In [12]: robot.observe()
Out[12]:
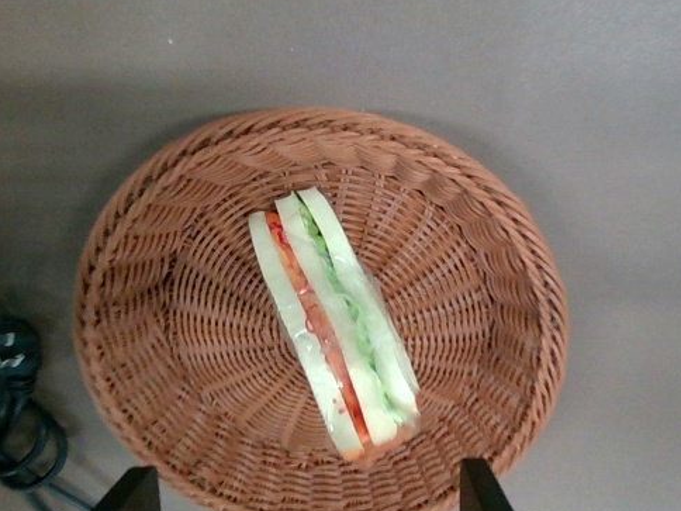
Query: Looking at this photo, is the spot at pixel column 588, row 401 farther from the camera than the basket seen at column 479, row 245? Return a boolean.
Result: true
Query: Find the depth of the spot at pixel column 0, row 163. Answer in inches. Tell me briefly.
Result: Roughly 13.9in from the viewpoint.
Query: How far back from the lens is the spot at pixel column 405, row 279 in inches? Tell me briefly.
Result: Somewhere near 13.6in.
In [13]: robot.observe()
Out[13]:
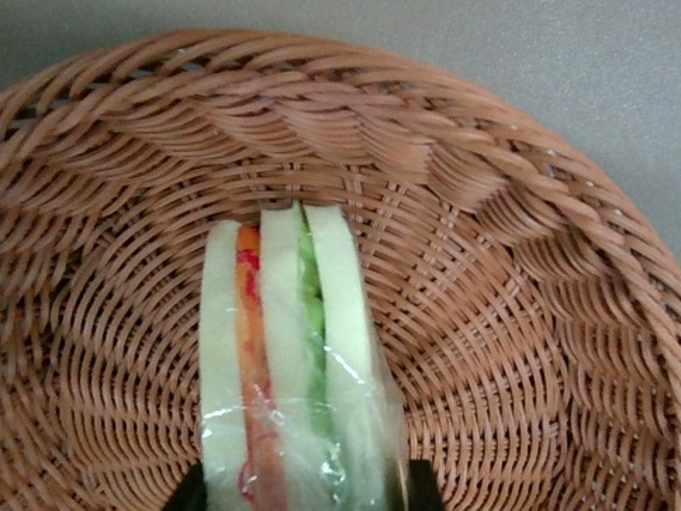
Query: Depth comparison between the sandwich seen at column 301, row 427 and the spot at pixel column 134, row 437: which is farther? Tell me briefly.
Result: Looks like the spot at pixel column 134, row 437.
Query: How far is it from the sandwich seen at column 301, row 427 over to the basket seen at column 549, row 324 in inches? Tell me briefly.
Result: Roughly 4.2in.
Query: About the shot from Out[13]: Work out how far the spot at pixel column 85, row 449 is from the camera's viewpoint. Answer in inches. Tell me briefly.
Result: Close to 9.6in.
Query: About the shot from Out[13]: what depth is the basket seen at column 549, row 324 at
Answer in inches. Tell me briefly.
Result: 7.8in from the camera.
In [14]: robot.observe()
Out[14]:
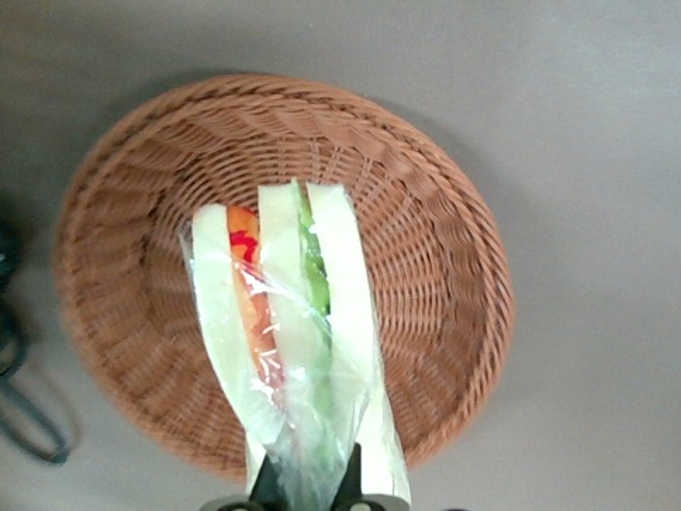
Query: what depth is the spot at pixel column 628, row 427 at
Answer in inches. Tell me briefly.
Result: Somewhere near 16.3in.
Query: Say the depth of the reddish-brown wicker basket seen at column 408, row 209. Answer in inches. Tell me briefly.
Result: Somewhere near 14.2in.
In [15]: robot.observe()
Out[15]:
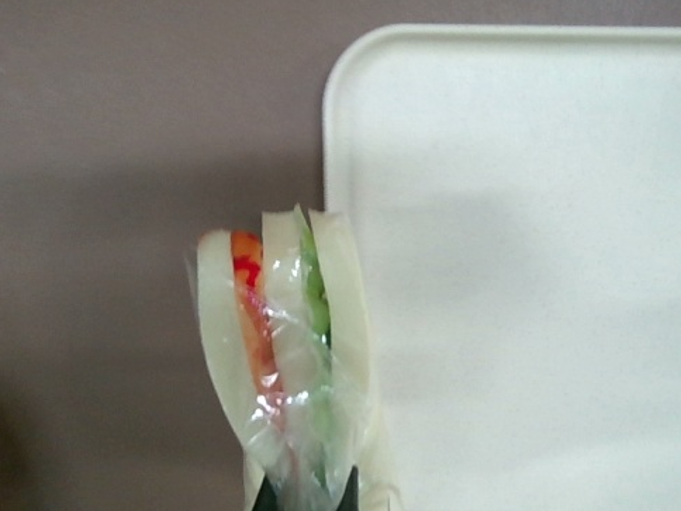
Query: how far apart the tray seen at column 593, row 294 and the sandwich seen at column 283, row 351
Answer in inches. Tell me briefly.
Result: That's roughly 6.7in.
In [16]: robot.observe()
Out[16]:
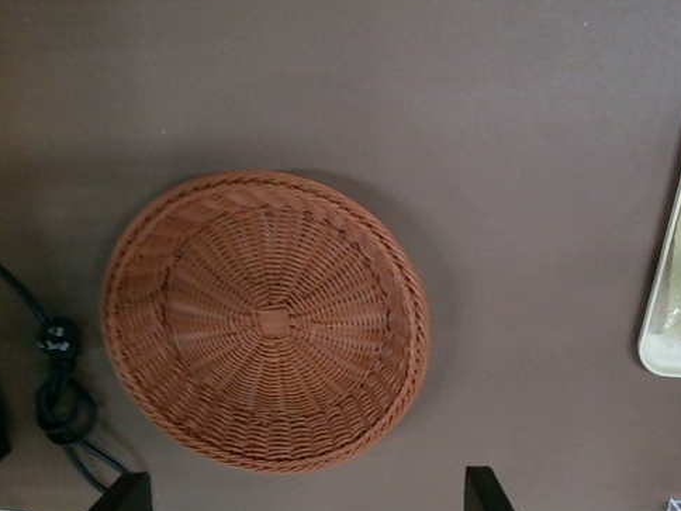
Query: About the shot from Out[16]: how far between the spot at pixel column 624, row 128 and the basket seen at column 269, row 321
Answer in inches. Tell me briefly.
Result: I'd say 14.4in.
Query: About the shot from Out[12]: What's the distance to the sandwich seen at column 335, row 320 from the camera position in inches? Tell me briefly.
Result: It's roughly 11.1in from the lens.
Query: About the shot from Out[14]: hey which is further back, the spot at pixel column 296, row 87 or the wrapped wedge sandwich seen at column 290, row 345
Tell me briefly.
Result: The spot at pixel column 296, row 87 is farther.
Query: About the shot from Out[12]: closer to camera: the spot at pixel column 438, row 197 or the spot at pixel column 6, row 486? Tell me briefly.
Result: The spot at pixel column 438, row 197 is nearer the lens.
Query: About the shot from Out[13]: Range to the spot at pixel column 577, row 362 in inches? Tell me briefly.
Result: The spot at pixel column 577, row 362 sits about 7.7in away.
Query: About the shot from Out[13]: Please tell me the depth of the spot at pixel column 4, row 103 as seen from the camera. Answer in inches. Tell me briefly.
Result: 6.1in, roughly.
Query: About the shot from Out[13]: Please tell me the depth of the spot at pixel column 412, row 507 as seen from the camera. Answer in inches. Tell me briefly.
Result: About 5.1in from the camera.
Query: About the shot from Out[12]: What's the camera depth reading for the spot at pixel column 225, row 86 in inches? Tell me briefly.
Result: That's 12.9in.
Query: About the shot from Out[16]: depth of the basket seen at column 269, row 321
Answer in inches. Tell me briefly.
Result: It's about 21.0in away.
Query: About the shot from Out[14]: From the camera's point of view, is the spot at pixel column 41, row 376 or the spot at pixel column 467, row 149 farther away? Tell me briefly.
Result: The farther one is the spot at pixel column 41, row 376.
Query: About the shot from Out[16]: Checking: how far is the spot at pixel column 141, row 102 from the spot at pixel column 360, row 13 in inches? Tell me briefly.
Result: Roughly 8.0in.
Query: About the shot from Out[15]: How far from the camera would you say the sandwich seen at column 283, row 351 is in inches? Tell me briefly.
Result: The sandwich seen at column 283, row 351 sits about 6.1in away.
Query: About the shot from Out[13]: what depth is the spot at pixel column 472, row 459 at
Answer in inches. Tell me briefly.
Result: It's 8.5in away.
